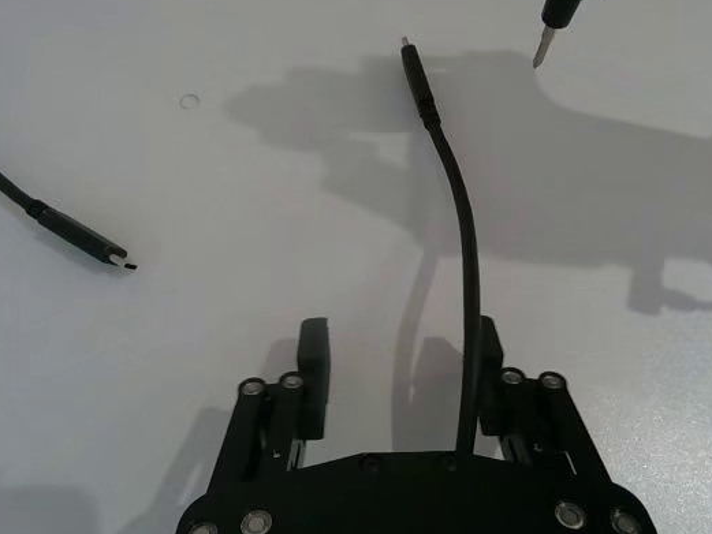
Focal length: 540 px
In three-dimensional space, how far apart are pixel <127, 62> and pixel <157, 250>? Answer in m.
Answer:
0.099 meters.
Based on this photo, what's the distance between pixel <317, 307> and pixel <585, 365>? Answer in m.
Answer:
0.091 meters.
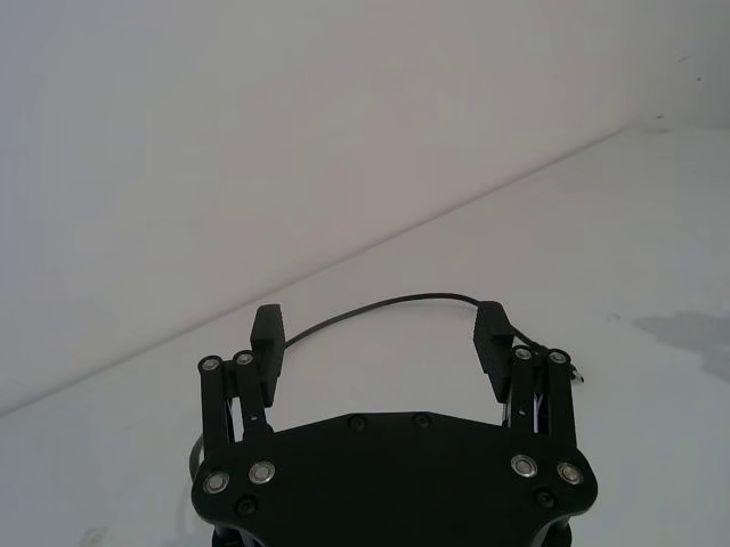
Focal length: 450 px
In three-dimensional space, how far apart are pixel <420, 455> and pixel <8, 307>? Answer in m.
Answer:
0.402 meters.
Based on this photo, what's the distance between pixel <512, 211> and pixel <127, 397>? Answer in m.
Answer:
0.422 meters.
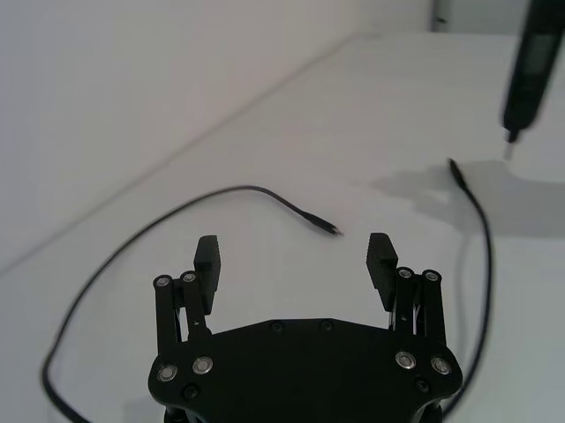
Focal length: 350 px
In three-dimensional space, how far apart are pixel <437, 241> and pixel <453, 98>? Answer in m.
Answer:
0.302 meters.
Based on this photo, what's the distance between pixel <514, 313> and pixel <415, 338>? Answer in m.
Answer:
0.174 meters.
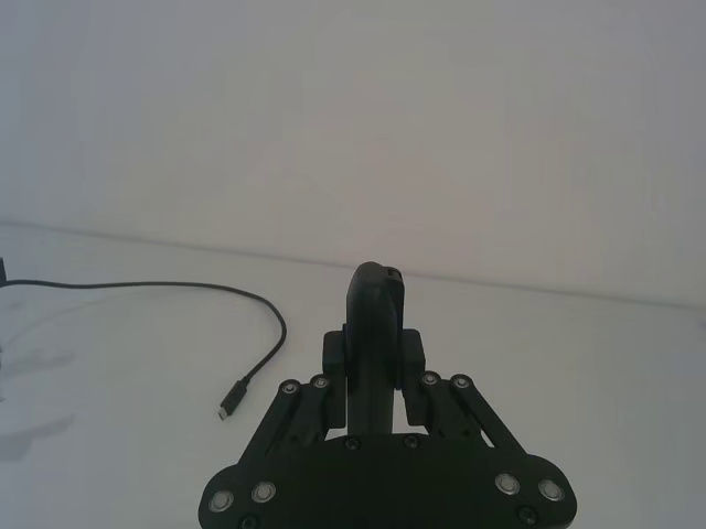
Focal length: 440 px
In three-dimensional space, how far apart are pixel <351, 455> and pixel <243, 69>? Answer in m.
Answer:
0.466 meters.
Based on this photo, what's the distance between pixel <299, 364> and pixel <94, 423>? Answer in m.
Answer:
0.162 meters.
